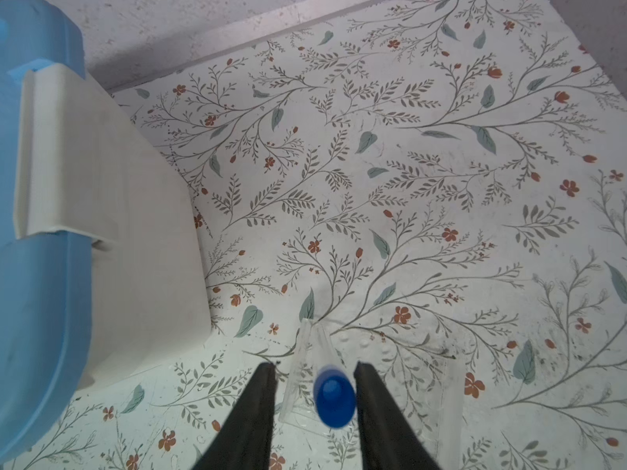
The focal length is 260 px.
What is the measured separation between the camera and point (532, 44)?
0.314 metres

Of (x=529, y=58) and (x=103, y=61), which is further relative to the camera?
(x=103, y=61)

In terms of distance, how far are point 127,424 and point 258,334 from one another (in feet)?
0.481

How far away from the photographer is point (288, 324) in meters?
0.262

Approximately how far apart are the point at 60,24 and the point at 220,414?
294 mm

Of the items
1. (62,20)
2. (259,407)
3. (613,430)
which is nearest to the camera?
(259,407)

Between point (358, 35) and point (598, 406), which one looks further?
point (358, 35)

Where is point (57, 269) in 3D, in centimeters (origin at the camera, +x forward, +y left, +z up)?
(10.8, 10.5, -1.3)

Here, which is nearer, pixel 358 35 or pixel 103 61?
pixel 358 35

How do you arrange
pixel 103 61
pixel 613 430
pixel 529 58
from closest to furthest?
pixel 613 430, pixel 529 58, pixel 103 61

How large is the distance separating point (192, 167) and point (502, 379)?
1.254 feet

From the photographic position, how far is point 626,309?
0.228 m

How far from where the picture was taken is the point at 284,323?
10.33 inches

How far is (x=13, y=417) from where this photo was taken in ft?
0.302

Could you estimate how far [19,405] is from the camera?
0.305 ft

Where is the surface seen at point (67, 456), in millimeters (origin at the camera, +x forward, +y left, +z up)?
(258, 235, -197)

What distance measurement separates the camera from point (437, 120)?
0.302 m

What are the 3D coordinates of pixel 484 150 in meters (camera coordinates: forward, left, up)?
(0.285, -0.187, 0.086)

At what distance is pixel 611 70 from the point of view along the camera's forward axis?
0.336 m

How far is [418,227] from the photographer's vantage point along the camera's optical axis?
27.1 cm

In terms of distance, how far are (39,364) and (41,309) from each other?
0.018 meters

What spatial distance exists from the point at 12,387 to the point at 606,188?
43.7cm

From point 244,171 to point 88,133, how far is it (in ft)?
0.595
